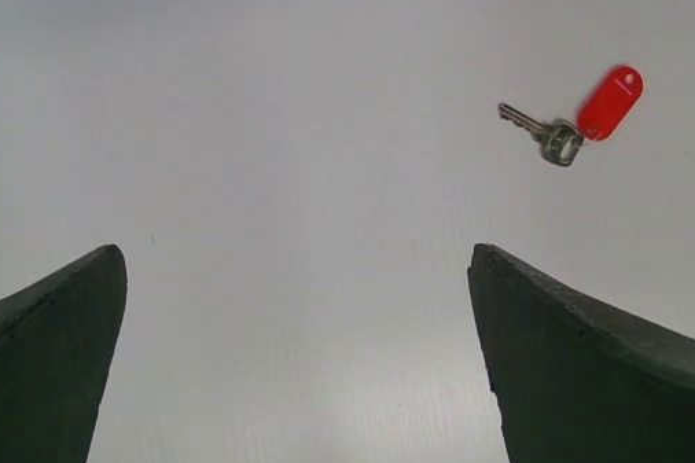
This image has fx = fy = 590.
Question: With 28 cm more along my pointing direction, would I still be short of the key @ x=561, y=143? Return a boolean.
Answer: False

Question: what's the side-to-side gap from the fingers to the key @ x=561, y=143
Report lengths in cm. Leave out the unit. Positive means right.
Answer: 15.0

